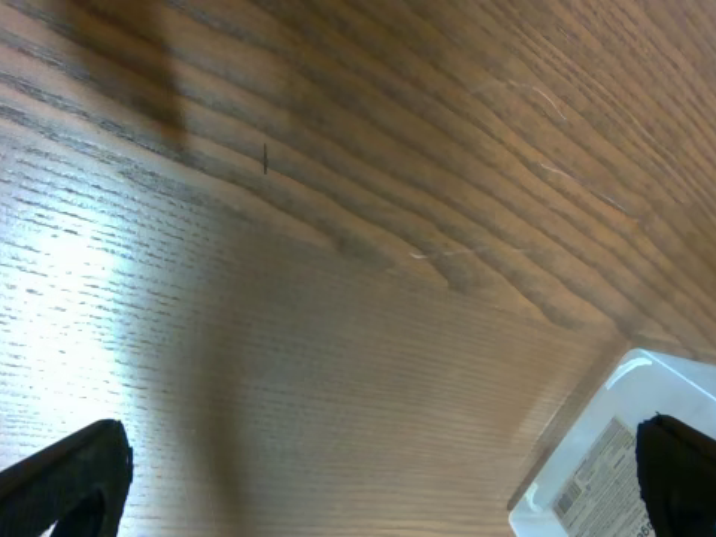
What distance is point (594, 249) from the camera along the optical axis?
248 mm

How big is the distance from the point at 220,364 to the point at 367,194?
92 millimetres

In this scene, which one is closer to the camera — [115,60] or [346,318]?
[115,60]

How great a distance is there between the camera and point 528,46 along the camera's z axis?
7.21 inches

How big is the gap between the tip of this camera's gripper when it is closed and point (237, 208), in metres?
0.110

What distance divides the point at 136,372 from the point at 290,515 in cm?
12.6

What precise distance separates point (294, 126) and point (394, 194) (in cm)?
4.8

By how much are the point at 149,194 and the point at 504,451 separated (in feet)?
0.857

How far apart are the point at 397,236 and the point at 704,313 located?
25.9cm

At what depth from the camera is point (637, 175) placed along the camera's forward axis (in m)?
0.235

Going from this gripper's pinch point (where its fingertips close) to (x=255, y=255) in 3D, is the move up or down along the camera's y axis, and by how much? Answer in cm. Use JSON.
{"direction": "up", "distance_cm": 3.9}

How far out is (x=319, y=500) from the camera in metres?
0.266

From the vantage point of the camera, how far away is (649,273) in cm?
27.5

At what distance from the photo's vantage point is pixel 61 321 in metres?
0.174

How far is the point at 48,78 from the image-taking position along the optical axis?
14.2 cm

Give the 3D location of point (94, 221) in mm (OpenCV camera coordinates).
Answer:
(-84, -15, 163)

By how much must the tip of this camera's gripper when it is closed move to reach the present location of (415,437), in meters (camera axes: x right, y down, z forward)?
(0.025, 0.061, 0.175)

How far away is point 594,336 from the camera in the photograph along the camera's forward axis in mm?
284

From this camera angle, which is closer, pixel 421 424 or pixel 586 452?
pixel 421 424

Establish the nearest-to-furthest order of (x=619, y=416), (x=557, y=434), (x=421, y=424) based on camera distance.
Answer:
(x=421, y=424) < (x=619, y=416) < (x=557, y=434)

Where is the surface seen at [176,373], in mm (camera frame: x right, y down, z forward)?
(-71, 42, 199)

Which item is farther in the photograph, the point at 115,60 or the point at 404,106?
the point at 404,106

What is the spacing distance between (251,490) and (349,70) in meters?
0.199

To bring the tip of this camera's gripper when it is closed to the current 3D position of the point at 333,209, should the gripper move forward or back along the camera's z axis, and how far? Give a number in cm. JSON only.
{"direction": "forward", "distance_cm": 9.3}

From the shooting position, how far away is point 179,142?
6.30 inches

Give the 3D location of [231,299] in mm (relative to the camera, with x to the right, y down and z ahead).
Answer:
(-48, 12, 192)

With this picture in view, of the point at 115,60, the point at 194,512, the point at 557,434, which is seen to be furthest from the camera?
the point at 557,434
